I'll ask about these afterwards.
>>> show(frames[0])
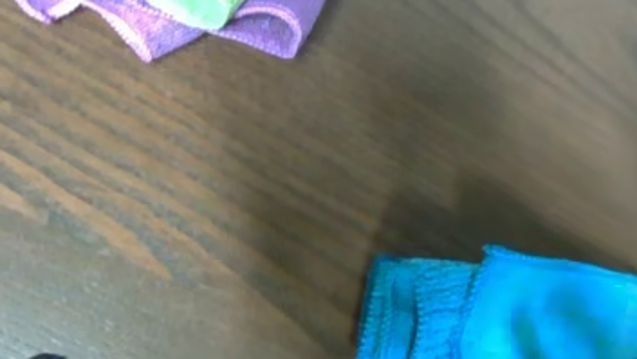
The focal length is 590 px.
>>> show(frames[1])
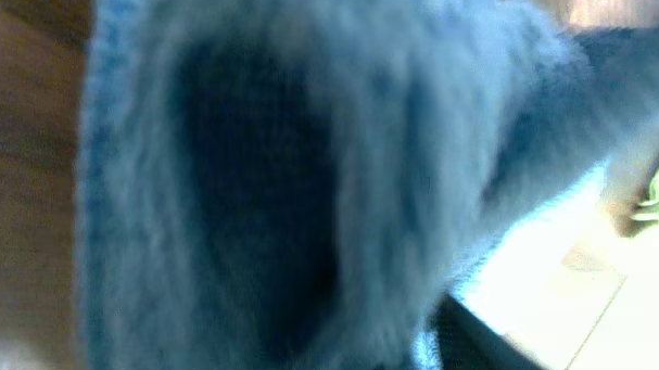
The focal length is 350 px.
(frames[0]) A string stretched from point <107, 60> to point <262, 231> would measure 10.9 cm.
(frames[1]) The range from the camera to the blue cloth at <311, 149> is 7.2 cm.
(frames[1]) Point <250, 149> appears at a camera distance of 7.0 cm.
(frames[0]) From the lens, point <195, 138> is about 28.1 cm away.
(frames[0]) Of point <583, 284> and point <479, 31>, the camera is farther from point <479, 31>.
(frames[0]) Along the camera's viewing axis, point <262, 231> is 27.8 cm out.
